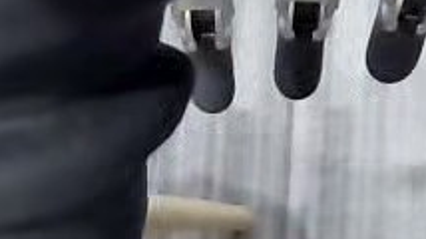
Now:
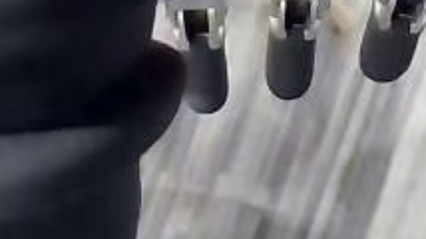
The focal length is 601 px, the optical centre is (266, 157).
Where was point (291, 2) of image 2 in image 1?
on the gripper
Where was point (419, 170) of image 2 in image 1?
out of view
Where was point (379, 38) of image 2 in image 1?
on the gripper
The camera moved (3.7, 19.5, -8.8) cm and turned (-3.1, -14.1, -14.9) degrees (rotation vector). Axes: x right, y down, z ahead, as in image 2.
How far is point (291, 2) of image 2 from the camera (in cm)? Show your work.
Match in image 1: it moves with the camera, so can't triangulate
Depth by eye ≈ 15.8 cm
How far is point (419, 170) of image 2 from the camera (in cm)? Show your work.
Match in image 1: out of view, so can't triangulate
Depth by eye ≈ 63.9 cm
